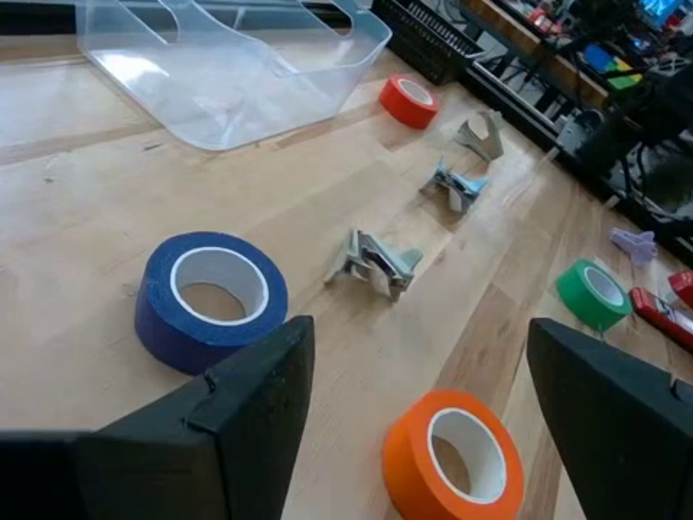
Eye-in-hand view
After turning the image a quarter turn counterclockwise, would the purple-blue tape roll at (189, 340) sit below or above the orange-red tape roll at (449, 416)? below
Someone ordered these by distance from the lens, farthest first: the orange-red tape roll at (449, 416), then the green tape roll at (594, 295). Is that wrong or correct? wrong
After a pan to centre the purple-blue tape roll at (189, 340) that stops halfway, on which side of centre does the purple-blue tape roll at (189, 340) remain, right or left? left
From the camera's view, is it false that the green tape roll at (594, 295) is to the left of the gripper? yes
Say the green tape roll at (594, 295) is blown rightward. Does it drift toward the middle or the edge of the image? the edge
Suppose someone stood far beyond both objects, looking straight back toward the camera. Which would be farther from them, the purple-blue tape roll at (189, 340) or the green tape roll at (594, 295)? the purple-blue tape roll
